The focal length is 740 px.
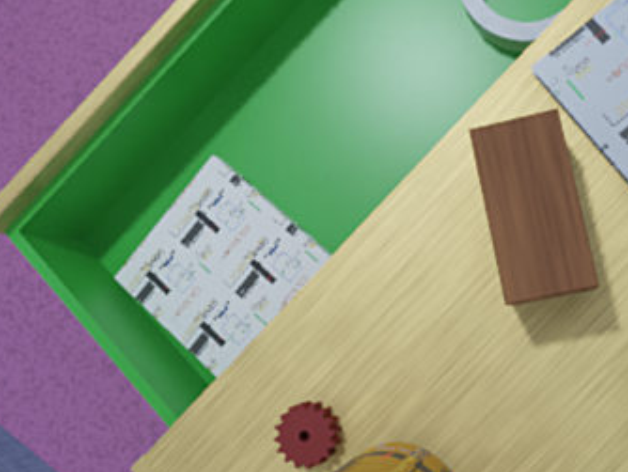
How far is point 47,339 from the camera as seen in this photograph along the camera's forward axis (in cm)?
75.5

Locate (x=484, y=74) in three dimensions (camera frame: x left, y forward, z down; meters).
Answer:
(-0.123, 0.523, -0.117)

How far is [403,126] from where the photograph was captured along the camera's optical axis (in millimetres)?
539

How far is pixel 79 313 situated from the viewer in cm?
52.7

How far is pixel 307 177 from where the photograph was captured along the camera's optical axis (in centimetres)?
55.9

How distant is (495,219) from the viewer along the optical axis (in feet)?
1.189

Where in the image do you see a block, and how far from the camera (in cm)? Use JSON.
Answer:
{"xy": [533, 209], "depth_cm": 35.7}

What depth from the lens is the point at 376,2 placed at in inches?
21.86

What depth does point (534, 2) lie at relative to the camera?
0.515m

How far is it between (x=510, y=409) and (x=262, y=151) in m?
0.277

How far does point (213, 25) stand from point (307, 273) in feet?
0.604

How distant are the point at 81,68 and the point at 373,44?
35.3 cm

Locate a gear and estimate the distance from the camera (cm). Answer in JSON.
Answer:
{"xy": [307, 435], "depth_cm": 43.5}

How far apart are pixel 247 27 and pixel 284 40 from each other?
0.037 metres

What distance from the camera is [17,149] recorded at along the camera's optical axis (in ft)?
2.589

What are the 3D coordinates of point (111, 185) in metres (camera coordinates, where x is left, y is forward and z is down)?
(0.150, 0.586, -0.039)
